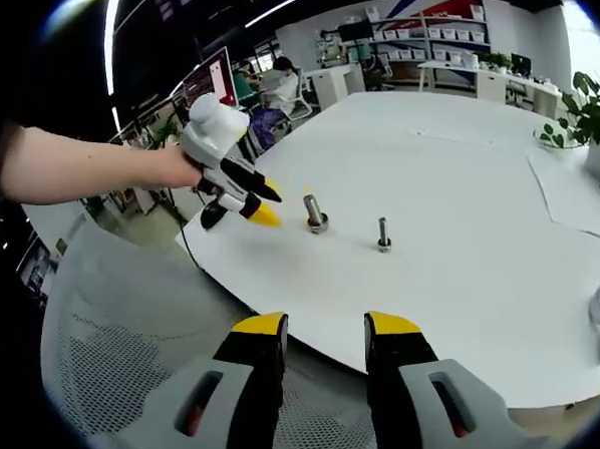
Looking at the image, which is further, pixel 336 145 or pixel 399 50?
pixel 399 50

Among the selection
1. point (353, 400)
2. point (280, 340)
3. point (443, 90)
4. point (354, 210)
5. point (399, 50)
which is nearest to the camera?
point (280, 340)

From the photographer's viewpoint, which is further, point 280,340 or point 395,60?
point 395,60

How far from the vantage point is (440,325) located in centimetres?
18.7

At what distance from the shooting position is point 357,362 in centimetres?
19.7

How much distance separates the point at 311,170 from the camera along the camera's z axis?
52.0 centimetres

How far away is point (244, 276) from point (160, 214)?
3370mm

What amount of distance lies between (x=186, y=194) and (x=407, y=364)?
7.803ft

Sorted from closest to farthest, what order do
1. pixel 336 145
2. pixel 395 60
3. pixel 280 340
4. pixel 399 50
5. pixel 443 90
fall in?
1. pixel 280 340
2. pixel 336 145
3. pixel 443 90
4. pixel 399 50
5. pixel 395 60

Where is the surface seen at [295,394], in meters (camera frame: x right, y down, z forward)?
(-0.010, 0.199, 0.190)

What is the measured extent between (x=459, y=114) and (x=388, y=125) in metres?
0.304

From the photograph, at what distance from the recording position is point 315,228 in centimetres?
35.4

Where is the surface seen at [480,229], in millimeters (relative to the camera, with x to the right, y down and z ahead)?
(279, 8, 244)

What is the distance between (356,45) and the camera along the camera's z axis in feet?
9.221

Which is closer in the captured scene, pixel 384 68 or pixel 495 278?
pixel 495 278

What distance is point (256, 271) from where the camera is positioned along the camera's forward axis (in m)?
0.349

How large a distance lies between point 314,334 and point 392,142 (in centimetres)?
49.7

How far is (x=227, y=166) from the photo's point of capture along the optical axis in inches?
11.18

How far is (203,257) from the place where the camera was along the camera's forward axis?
427mm

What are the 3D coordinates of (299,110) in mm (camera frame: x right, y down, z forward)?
(-30, -1479, 2485)

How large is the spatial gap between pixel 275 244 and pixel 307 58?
564.0 centimetres

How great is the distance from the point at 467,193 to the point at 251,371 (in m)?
0.416

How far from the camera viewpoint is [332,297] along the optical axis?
10.61 inches
